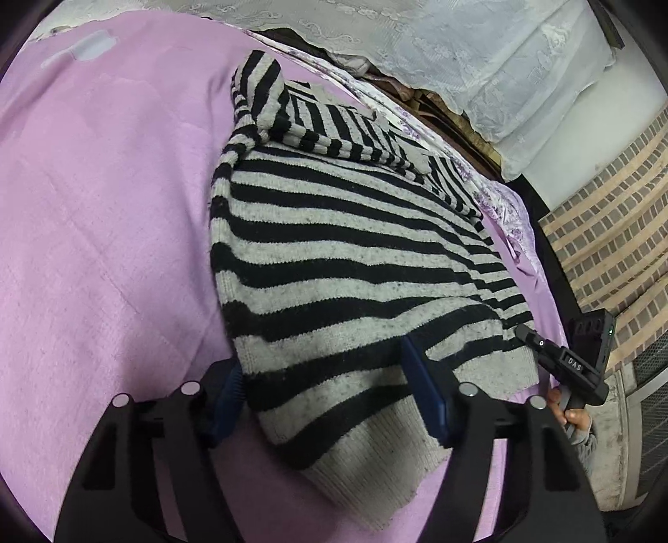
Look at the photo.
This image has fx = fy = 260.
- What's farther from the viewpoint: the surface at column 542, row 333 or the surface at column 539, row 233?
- the surface at column 539, row 233
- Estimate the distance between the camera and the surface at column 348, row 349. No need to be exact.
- 116mm
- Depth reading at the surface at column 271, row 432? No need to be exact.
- 85mm
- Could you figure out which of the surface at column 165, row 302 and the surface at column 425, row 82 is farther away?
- the surface at column 425, row 82
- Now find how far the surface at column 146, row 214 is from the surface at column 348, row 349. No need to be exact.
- 121mm
